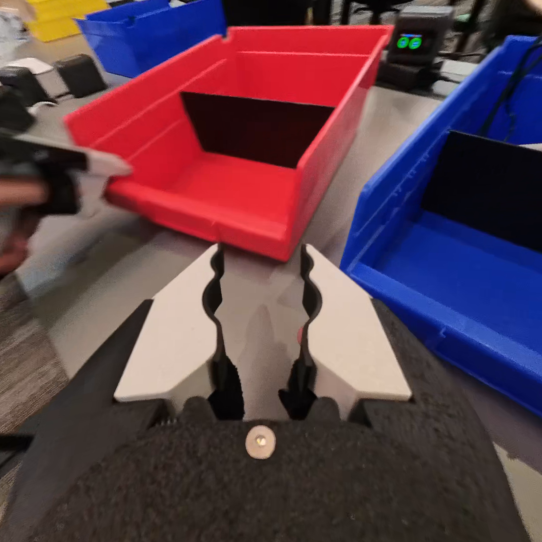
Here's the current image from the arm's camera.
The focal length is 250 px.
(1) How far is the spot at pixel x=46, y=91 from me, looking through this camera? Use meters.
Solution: 0.536 m
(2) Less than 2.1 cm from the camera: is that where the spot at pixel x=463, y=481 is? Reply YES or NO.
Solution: NO
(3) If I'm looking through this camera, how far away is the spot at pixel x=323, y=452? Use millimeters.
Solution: 48 mm
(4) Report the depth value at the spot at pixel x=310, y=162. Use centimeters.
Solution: 15.7 cm
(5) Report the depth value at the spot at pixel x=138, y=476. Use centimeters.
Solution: 4.4 cm
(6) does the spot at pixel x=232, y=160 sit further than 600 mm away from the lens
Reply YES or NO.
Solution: NO
